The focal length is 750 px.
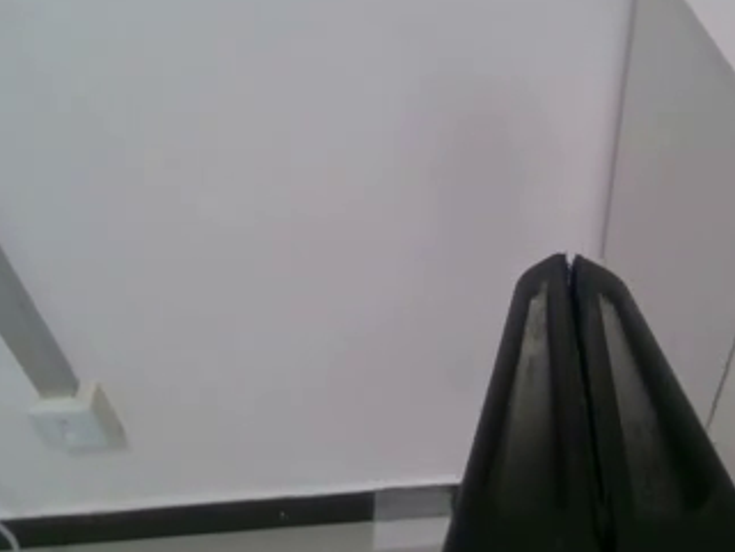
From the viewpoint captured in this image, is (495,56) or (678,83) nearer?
(678,83)

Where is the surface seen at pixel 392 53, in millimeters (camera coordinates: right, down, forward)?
(18, -143, 492)

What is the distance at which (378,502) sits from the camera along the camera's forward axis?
793 mm

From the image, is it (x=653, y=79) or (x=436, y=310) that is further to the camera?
(x=436, y=310)

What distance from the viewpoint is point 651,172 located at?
434mm

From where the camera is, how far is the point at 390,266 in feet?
1.97

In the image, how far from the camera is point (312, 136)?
53.1 centimetres

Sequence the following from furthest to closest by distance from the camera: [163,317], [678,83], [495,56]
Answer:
1. [163,317]
2. [495,56]
3. [678,83]

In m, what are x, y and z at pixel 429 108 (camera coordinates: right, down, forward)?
(0.043, -0.114, 0.515)

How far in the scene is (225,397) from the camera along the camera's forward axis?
69.9cm

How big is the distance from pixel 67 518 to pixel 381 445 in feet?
1.08

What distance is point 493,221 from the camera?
56.9 centimetres

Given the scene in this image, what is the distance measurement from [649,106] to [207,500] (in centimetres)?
59.6

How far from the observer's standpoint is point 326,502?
0.79 meters

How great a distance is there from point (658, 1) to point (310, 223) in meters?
0.29

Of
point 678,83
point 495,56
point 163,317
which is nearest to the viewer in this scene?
point 678,83

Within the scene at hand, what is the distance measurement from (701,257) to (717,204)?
0.119 feet

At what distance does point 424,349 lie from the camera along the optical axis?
65.6 centimetres

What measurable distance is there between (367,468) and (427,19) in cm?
46.1

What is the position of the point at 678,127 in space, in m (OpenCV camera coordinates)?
(0.165, -0.080, 0.380)

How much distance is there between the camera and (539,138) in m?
0.52

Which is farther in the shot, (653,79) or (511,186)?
(511,186)

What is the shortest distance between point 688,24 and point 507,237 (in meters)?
0.25
